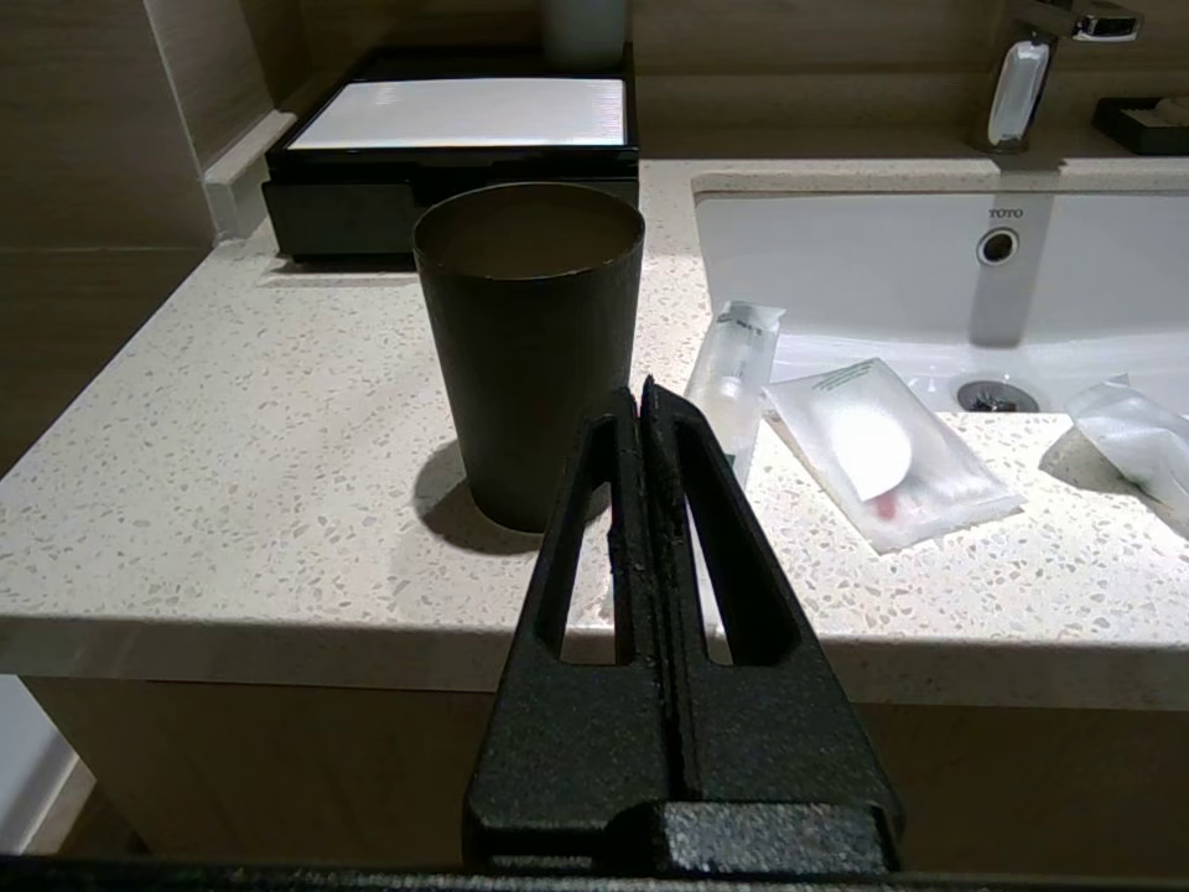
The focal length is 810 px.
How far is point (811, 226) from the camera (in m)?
0.635
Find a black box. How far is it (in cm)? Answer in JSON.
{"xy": [456, 135], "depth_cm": 49.5}
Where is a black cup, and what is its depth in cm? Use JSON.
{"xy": [531, 346], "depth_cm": 26.3}
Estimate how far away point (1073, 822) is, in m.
0.351
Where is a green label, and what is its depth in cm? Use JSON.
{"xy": [748, 321], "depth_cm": 43.1}
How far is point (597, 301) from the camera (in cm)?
26.1
